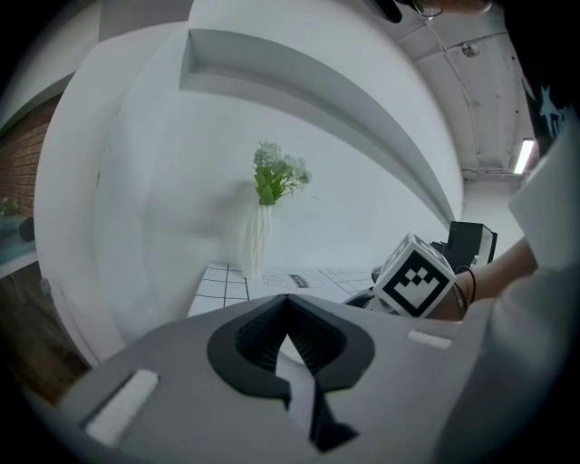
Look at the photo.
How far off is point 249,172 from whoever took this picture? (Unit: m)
0.378 m

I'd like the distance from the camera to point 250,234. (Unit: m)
0.333 m

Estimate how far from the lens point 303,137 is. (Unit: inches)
16.1 in

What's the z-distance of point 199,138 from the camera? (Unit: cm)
30.6 cm

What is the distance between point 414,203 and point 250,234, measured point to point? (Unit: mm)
1105 mm

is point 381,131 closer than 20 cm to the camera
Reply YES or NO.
NO

